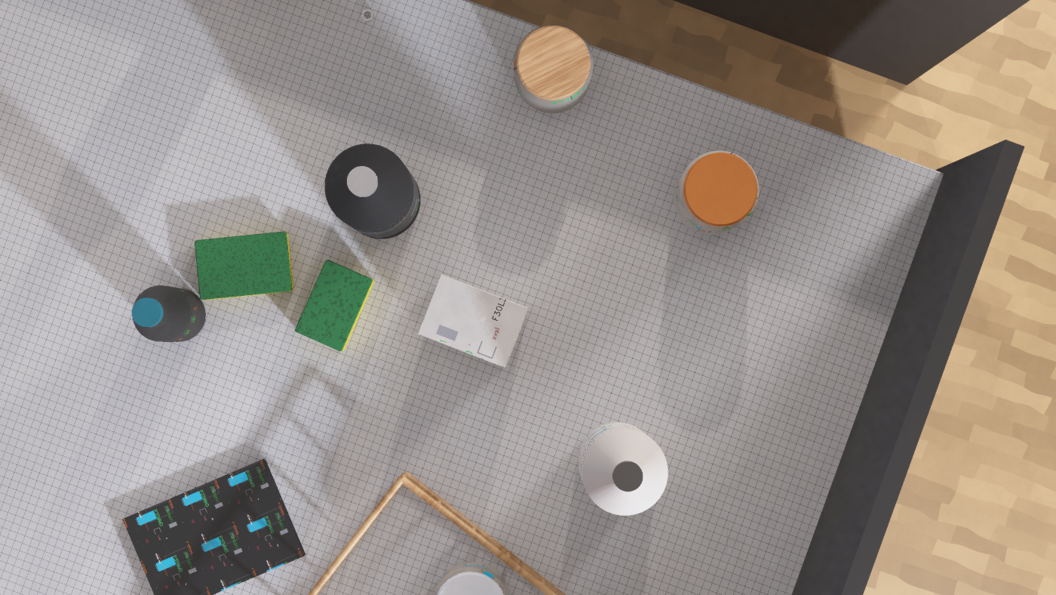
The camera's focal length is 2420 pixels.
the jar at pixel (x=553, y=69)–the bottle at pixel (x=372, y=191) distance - 0.29 metres
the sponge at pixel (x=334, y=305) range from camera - 2.67 metres
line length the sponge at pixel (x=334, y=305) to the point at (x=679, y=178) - 0.41 metres
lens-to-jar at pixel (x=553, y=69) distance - 2.59 metres
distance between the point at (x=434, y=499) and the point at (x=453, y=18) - 0.54 metres
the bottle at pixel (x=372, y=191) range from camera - 2.40 metres
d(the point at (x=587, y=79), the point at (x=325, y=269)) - 0.36 metres
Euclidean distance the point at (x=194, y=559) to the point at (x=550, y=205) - 0.56 metres
